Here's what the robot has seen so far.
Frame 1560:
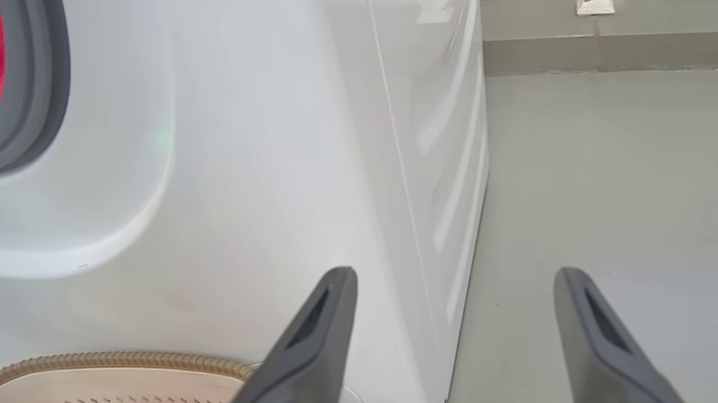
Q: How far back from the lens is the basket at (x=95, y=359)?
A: Around 41.6 centimetres.
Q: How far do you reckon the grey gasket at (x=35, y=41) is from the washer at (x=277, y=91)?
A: They're about 13.5 centimetres apart.
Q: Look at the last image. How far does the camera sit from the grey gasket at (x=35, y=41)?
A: The depth is 27.6 centimetres.
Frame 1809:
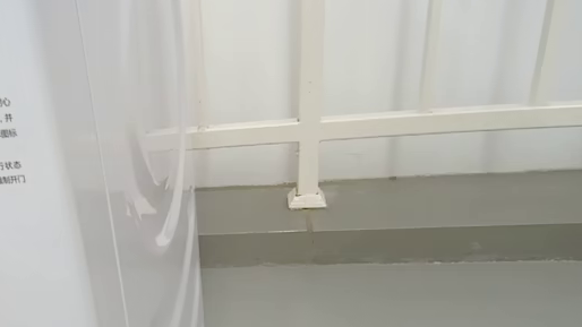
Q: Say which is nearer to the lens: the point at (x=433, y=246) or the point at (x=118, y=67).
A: the point at (x=118, y=67)
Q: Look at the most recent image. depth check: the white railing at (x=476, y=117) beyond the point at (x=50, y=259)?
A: Yes.
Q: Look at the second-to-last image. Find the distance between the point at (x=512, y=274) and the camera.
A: Looks like 58.8 centimetres.
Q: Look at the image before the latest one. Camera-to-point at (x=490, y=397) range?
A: Depth: 47.0 centimetres.
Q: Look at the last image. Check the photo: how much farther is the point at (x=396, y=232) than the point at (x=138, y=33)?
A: The point at (x=396, y=232) is 71.4 centimetres farther back.
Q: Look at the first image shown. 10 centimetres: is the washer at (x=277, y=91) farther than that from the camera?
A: Yes.
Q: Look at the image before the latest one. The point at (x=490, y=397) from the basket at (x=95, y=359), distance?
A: It's about 34.0 centimetres.
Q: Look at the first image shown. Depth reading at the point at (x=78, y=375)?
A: I'd estimate 42.6 centimetres.
